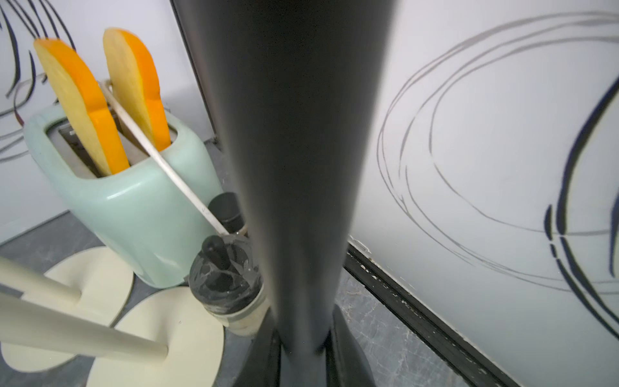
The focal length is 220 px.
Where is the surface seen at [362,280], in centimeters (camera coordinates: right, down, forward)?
(8.2, 11.4, 29.9)

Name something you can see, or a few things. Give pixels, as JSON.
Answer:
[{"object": "dark rack pole", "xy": [295, 167]}]

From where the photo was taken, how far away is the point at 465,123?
159 mm

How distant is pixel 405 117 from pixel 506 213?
106 mm

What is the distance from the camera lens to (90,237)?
1.134 ft

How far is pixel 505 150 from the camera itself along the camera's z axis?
5.91 inches

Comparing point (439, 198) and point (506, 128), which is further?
point (439, 198)

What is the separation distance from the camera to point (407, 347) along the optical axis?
24.3 centimetres

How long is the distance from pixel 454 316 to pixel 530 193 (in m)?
0.179

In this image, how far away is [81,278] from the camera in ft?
0.975

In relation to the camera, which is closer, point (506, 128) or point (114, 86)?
point (506, 128)

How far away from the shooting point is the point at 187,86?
1.432 ft

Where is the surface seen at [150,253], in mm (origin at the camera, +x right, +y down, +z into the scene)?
(-159, 59, 225)

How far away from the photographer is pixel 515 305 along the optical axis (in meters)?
0.203

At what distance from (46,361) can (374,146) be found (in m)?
0.427

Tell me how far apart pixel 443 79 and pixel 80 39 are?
473mm

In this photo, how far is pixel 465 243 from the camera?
0.688ft

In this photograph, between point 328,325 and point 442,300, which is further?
point 442,300
